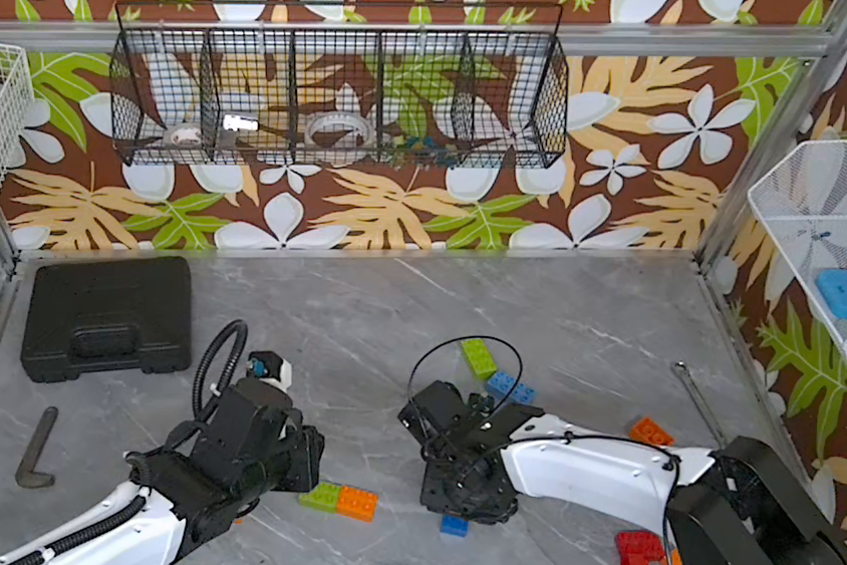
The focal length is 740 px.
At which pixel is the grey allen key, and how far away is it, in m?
(27, 473), 0.972 m
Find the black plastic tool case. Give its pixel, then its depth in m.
(131, 318), 1.071 m
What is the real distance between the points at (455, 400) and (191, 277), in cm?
55.8
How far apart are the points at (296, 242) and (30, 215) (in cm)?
44.6
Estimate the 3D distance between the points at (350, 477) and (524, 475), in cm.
36.5
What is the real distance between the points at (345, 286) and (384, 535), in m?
0.425
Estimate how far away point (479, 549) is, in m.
0.918
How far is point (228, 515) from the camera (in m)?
0.639
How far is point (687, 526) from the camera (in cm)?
48.5
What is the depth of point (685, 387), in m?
1.065
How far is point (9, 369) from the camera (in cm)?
109.7
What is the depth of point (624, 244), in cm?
125.8
